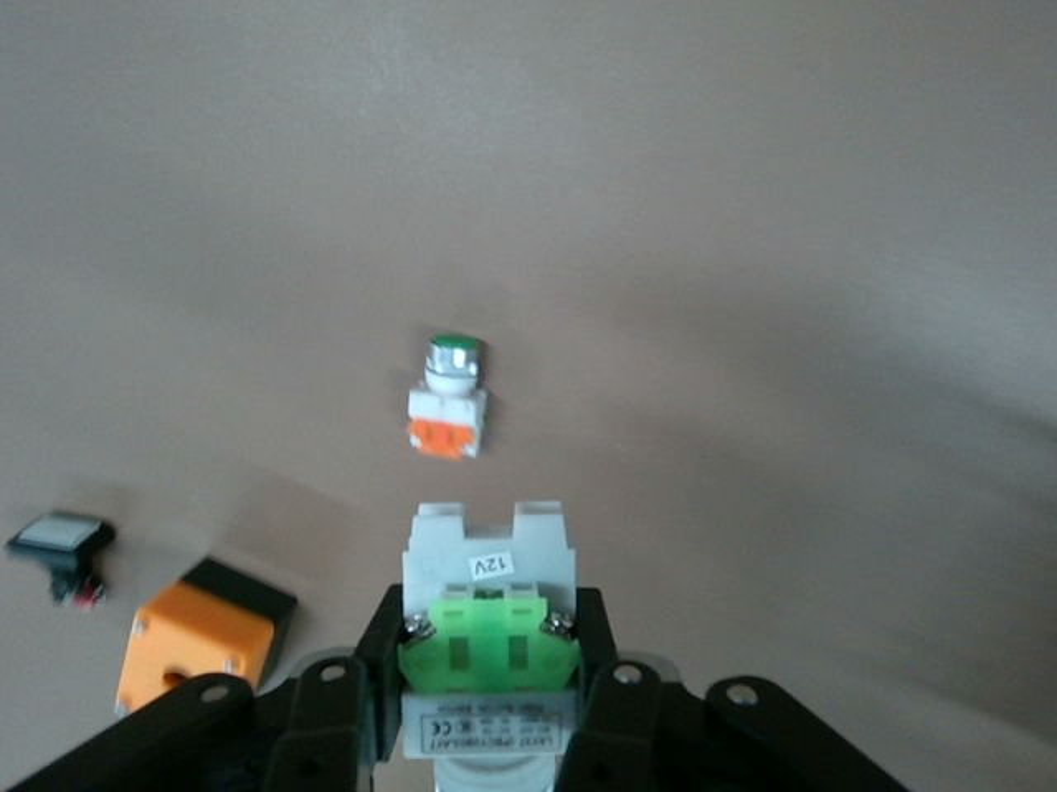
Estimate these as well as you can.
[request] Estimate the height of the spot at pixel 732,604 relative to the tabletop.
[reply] 0.000 m
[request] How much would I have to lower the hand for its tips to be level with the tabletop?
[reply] 0.207 m
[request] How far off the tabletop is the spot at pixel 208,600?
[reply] 0.033 m
